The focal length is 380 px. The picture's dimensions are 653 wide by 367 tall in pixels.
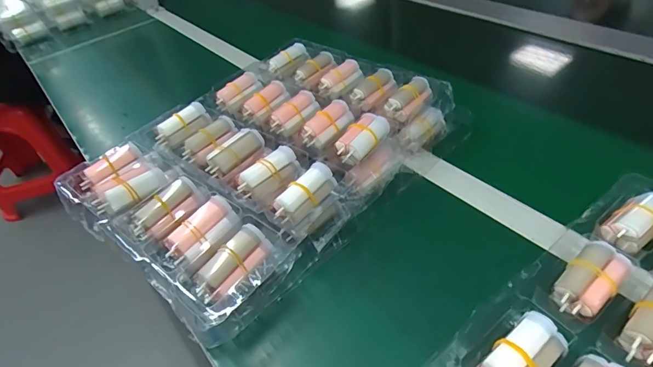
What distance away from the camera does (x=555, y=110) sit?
1.977m

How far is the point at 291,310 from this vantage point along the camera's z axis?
0.360 meters

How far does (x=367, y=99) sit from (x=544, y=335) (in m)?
0.315

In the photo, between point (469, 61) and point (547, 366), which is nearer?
point (547, 366)

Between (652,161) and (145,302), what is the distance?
7.316 feet

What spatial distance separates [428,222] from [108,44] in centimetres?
61.8

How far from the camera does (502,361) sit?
0.887 ft

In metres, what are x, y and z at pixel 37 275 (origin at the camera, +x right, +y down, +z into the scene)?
(-1.176, 0.373, 1.557)

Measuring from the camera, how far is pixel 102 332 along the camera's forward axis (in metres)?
1.635

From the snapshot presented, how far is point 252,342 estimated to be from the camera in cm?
34.4

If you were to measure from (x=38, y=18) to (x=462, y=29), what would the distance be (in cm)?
167.1

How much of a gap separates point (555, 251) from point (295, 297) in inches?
9.49

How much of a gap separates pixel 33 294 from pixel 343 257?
1.752m

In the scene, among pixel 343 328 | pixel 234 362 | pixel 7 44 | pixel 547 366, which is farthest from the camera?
pixel 7 44

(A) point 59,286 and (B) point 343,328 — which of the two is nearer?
(B) point 343,328

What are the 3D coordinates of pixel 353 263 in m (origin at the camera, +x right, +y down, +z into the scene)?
(0.027, 0.082, 0.392)

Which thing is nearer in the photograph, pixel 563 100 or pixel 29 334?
pixel 29 334

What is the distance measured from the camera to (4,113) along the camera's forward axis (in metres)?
0.921

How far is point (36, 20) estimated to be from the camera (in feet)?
2.144

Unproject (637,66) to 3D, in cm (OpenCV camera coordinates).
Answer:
(131.6, -49.7, 161.9)

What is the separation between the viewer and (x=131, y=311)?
162.0 centimetres

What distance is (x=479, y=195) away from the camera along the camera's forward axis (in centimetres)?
47.1

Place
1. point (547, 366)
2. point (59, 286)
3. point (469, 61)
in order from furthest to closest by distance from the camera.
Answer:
point (469, 61)
point (59, 286)
point (547, 366)
